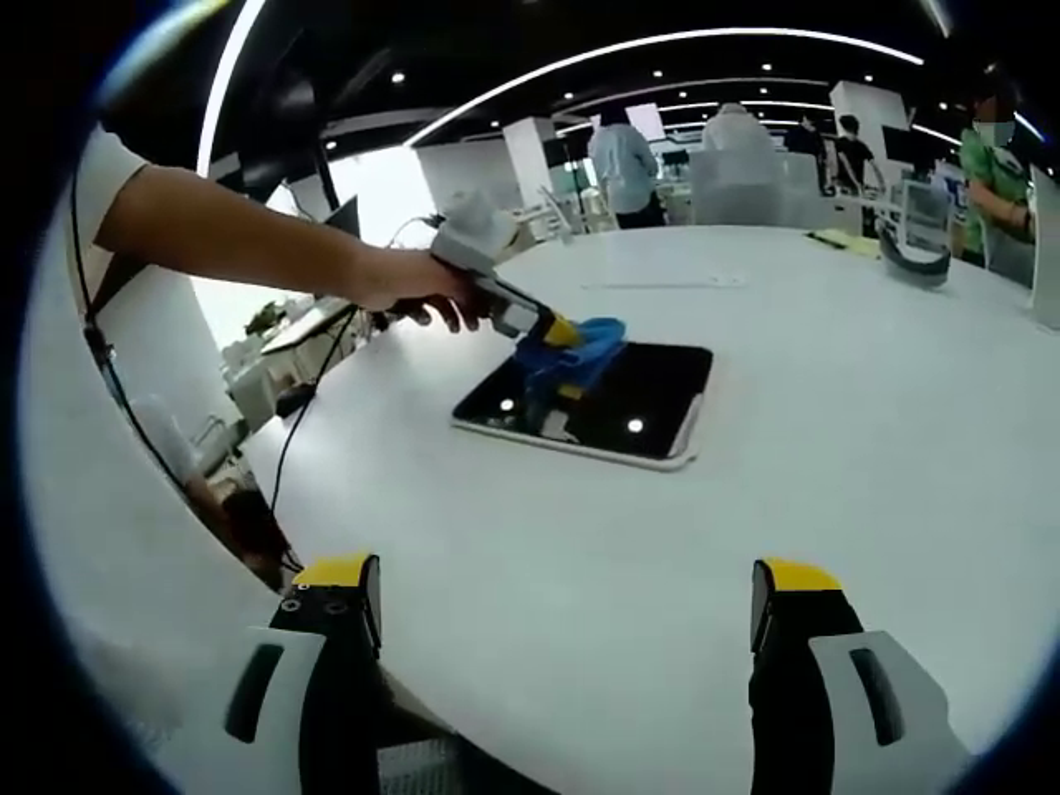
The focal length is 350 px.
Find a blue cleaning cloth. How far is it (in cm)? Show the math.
Location: (550, 365)
Endpoints: (527, 372), (625, 343)
Size in the image = √((625 - 527)² + (372 - 343)²) = 102 px
True size ≈ 10.9 cm
Distance = focal length · true size / size in the image = 350 · 10.9 / 102 = 37.4 cm
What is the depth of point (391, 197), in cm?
410.9
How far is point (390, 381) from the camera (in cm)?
47.5
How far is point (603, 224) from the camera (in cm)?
400.2
